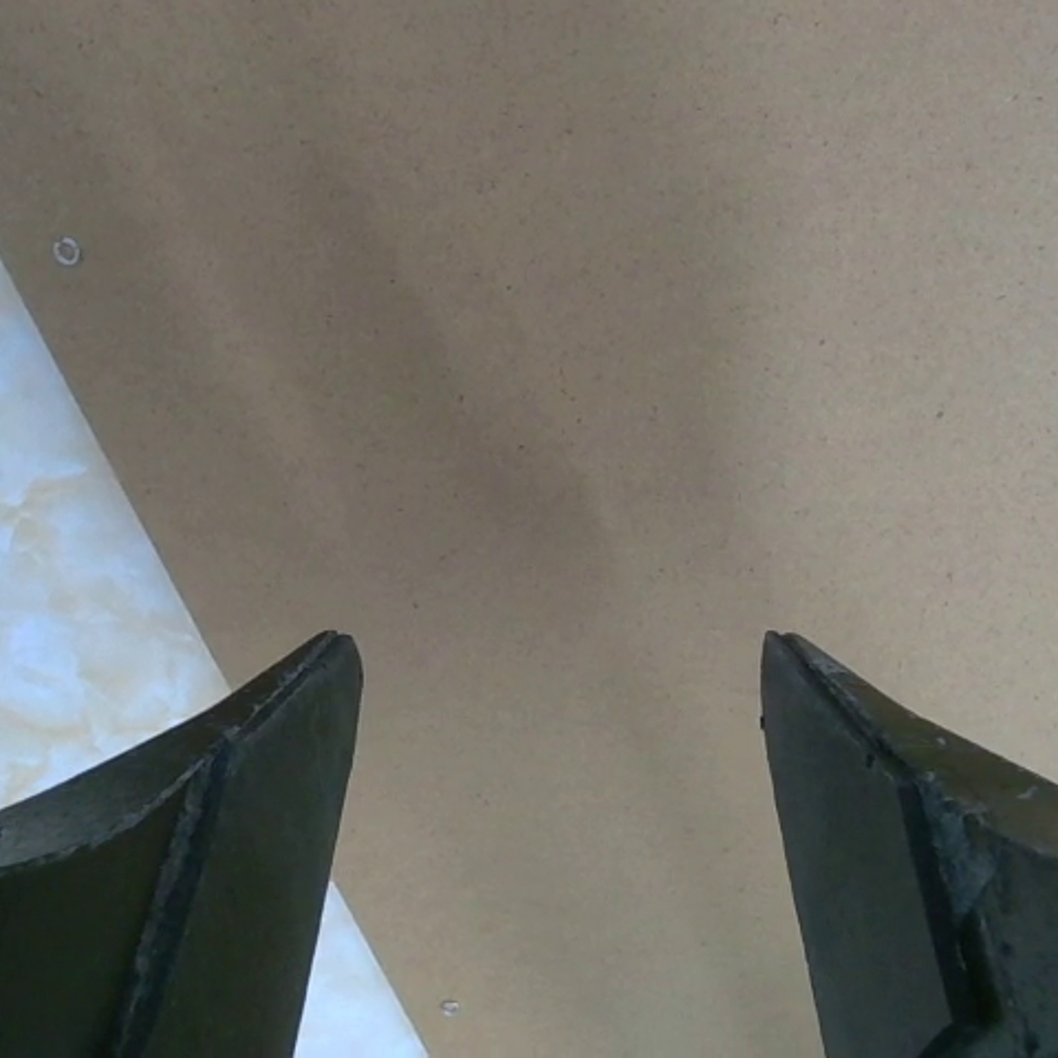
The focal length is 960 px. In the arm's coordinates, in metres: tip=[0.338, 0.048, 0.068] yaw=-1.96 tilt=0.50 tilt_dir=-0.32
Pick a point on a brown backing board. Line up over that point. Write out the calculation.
Brown backing board: pixel (629, 329)
Going straight down, the gripper lands at: (567, 536)
Gap right in the image ≈ 0.011 m
Gap up in the image ≈ 0.042 m
Image right, in the arm's axes = (cos(yaw), sin(yaw)) = (cos(-1.96), sin(-1.96)) = (-0.379, -0.925)
Image up, in the arm's axes = (-sin(yaw), cos(yaw)) = (0.925, -0.379)
Move = gap right × image right + gap up × image up = 0.011 × (-0.379, -0.925) + 0.042 × (0.925, -0.379) = (0.035, -0.026) m
Goal = tip + move = (0.338, 0.048) + (0.035, -0.026) = (0.373, 0.022) m
Length of the move = √(0.035² + (-0.026)²) = 0.044 m
Lined up already (within 0.02 m)? 0.044 ≥ 0.02, so no
